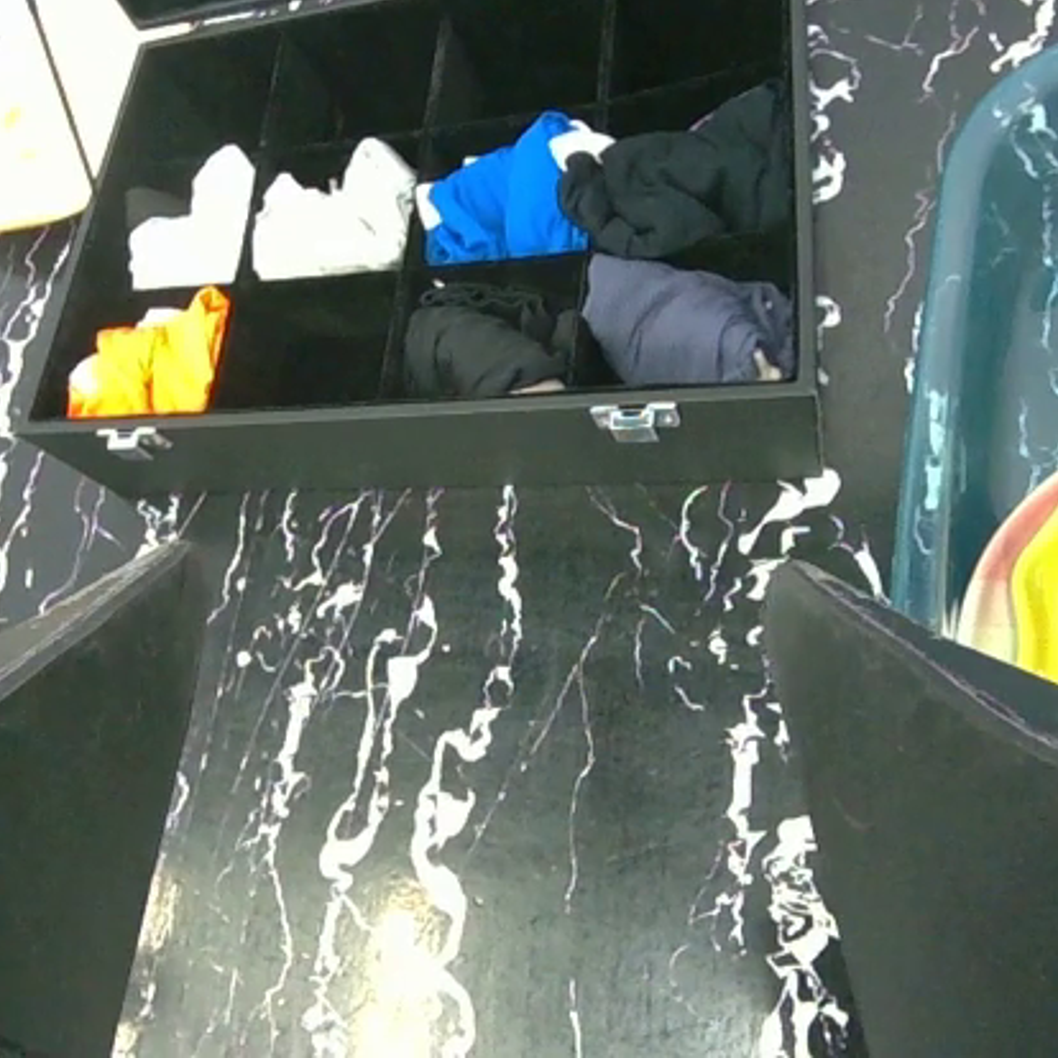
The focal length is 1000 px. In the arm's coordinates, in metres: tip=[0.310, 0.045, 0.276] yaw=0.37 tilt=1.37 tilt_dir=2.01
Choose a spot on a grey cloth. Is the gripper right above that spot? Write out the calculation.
Grey cloth: pixel (670, 328)
Going straight down, the gripper lands at: (708, 822)
Gap right in the image ≈ 0.013 m, ignoring height (the point only appears left of the landing spot because of the viewpoint)
Gap up in the image ≈ 0.176 m
Image right, in the arm's axes = (cos(yaw), sin(yaw)) = (cos(0.37), sin(0.37)) = (0.932, 0.362)
Image up, in the arm's axes = (-sin(yaw), cos(yaw)) = (-0.362, 0.932)
Move = gap right * image right + gap up * image up = 0.013 * (0.932, 0.362) + 0.176 * (-0.362, 0.932) = (-0.052, 0.169) m
Goal = tip + move = (0.310, 0.045) + (-0.052, 0.169) = (0.258, 0.214) m
Length of the move = sqrt((-0.052)^2 + 0.169^2) = 0.177 m
Lined up (within 0.02 m)? 0.177 >= 0.02, so no
